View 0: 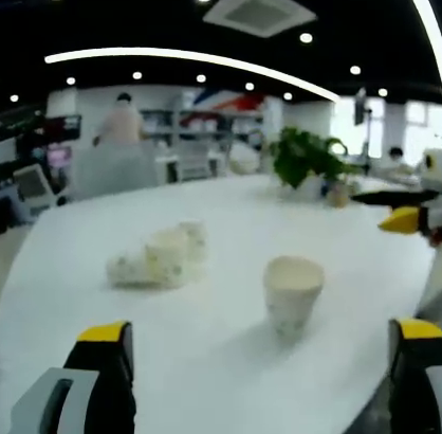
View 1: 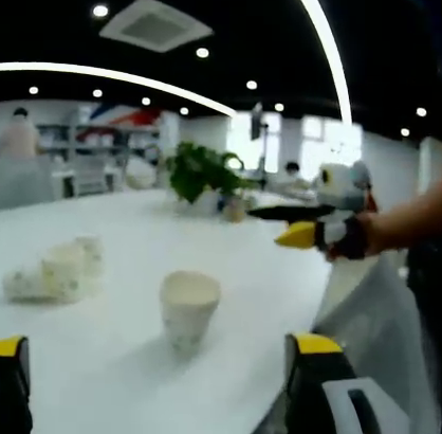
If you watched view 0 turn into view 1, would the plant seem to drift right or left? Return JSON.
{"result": "left"}
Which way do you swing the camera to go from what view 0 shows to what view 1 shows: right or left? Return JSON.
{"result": "right"}
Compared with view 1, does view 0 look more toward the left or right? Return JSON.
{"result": "left"}
